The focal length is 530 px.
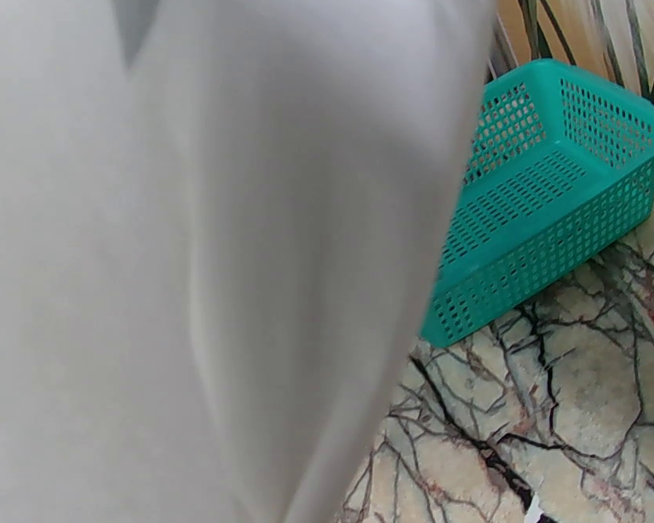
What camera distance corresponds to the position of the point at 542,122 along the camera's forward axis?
0.61 meters

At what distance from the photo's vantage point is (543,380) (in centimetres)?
41.2

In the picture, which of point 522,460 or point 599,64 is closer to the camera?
point 522,460

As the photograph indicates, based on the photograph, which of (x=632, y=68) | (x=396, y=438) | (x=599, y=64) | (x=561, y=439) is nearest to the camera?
(x=561, y=439)

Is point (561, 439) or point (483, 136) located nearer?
point (561, 439)

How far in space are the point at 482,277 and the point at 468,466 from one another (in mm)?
154

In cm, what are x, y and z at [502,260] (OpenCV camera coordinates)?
(14.3, -0.1, 41.2)

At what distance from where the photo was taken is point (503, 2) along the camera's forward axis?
0.70 m

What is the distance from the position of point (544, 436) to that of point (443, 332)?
13.5 centimetres

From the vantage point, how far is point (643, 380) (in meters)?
0.36

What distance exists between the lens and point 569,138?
591 millimetres

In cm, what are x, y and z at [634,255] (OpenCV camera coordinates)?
(30.5, -0.7, 44.7)

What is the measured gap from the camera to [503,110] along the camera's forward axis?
1.963 feet

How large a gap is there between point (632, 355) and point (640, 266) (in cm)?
10.0

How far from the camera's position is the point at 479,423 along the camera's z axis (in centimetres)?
41.3

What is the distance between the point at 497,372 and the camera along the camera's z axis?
441 millimetres

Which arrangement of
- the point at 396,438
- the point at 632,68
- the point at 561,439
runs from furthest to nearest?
the point at 632,68 → the point at 396,438 → the point at 561,439

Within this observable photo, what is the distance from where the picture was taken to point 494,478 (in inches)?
14.59

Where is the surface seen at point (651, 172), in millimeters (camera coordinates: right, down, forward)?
(307, -82, 411)

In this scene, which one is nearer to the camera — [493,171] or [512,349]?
[512,349]

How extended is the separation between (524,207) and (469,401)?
9.70 inches

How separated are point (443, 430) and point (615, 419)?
5.94 inches

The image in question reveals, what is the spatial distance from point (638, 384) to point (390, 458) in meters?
0.22
